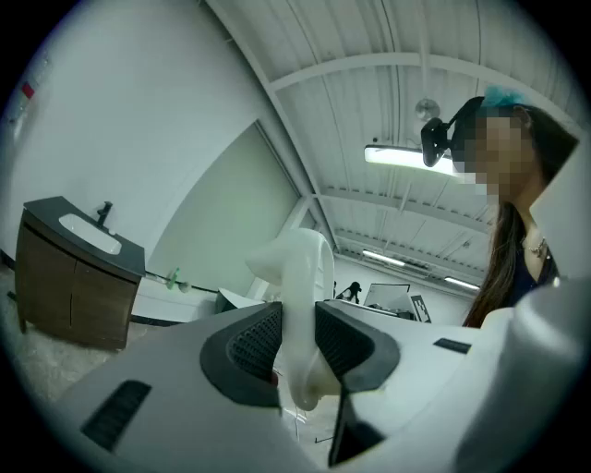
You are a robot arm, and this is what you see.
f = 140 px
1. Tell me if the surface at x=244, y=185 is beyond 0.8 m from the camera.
yes
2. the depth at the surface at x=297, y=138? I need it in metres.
The surface at x=297, y=138 sits about 1.650 m away.
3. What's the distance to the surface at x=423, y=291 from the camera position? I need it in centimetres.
Roughly 361.2 cm from the viewpoint.
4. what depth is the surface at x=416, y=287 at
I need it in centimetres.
374.9 cm from the camera.
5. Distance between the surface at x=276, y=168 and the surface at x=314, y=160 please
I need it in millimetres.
It comes to 649 mm.
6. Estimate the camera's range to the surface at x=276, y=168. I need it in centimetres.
Maybe 199.8 cm.
